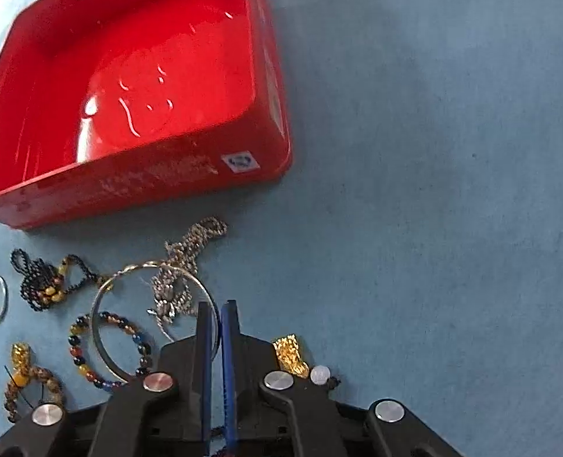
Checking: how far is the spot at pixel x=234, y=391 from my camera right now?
7.8cm
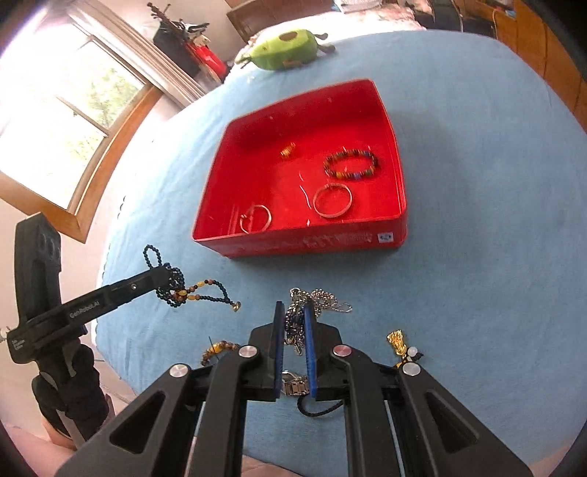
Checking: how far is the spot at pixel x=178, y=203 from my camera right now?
43.2cm
